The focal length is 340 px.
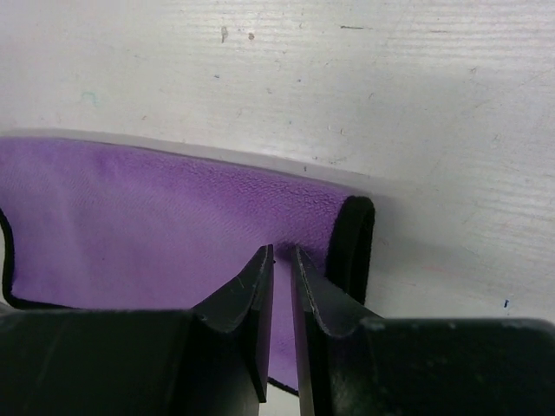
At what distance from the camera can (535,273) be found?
145 mm

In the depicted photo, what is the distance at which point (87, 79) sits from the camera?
0.21m

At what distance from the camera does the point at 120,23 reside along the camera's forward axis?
0.614 ft

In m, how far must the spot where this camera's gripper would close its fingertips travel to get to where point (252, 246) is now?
0.03

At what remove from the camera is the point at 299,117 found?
0.16 m

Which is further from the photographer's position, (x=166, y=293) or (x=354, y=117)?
(x=166, y=293)

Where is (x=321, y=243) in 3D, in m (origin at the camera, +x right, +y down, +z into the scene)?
(0.017, 0.014, 0.158)

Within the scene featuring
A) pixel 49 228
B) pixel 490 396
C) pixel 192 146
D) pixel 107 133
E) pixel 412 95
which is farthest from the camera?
pixel 49 228

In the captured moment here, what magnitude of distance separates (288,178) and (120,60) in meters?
0.12

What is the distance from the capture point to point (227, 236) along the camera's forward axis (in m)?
0.19

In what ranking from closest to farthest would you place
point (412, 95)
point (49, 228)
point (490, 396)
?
point (490, 396)
point (412, 95)
point (49, 228)

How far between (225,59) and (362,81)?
7.0 centimetres

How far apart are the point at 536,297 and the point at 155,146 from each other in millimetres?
212

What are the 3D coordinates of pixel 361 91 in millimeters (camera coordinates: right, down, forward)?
(34, -54, 149)

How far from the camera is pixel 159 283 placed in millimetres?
231

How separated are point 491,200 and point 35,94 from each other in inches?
11.24

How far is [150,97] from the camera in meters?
0.20

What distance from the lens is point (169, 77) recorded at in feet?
0.61

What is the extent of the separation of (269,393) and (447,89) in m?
0.22

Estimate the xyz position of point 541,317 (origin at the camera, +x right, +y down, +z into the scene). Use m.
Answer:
(0.115, 0.047, 0.150)

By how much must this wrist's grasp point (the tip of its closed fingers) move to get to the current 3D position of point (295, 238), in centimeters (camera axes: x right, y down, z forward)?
(0.7, -0.6, 1.4)

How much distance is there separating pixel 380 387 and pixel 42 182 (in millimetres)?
281

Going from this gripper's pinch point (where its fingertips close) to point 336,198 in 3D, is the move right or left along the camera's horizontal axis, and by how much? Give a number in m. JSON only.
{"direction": "right", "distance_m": 0.025}

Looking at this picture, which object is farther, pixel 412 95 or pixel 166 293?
pixel 166 293

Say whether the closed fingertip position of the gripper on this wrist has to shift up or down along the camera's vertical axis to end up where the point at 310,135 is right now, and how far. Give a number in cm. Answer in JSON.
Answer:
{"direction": "up", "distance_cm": 5.6}

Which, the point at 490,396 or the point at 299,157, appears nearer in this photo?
the point at 490,396

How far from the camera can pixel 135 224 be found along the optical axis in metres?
0.22
